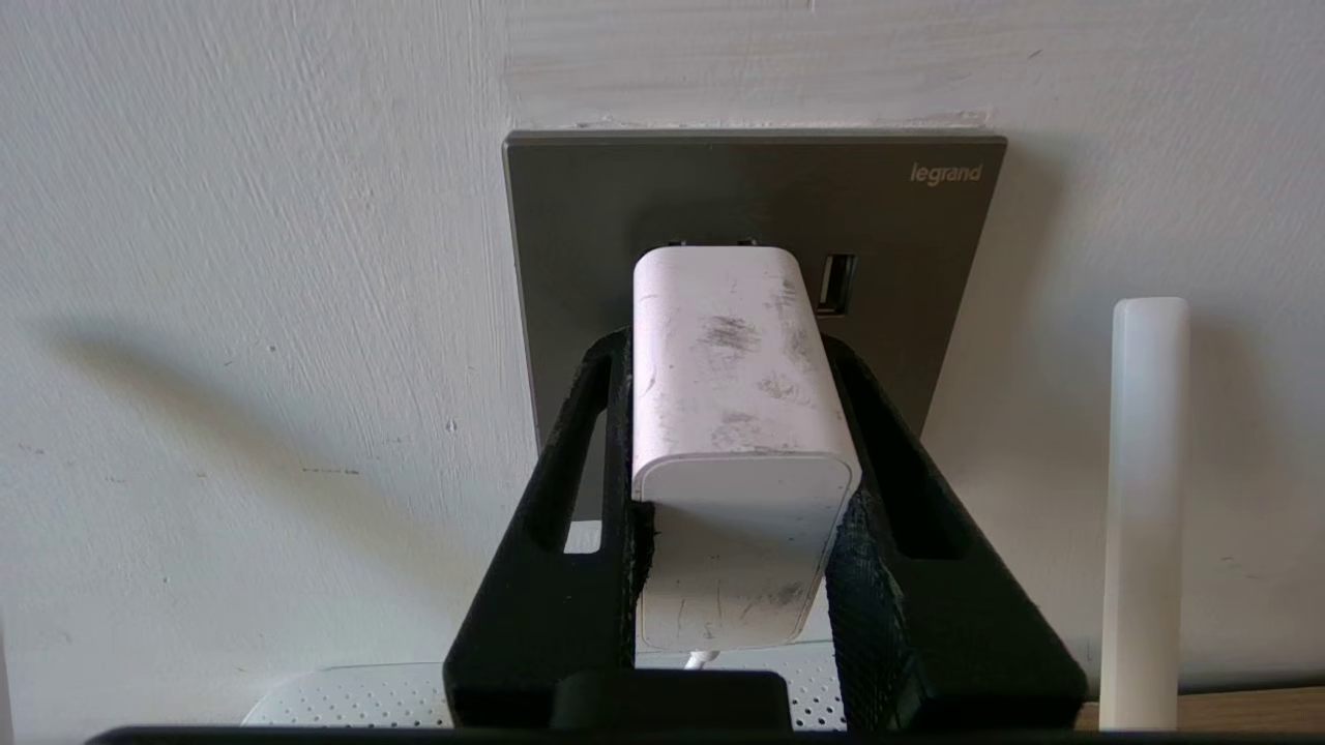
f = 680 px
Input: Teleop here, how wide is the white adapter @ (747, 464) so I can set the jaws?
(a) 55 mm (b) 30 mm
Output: b
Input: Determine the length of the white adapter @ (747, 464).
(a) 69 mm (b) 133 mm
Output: a
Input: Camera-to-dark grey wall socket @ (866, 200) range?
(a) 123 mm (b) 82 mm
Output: a
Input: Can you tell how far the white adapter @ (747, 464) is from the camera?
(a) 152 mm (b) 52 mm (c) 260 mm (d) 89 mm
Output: d
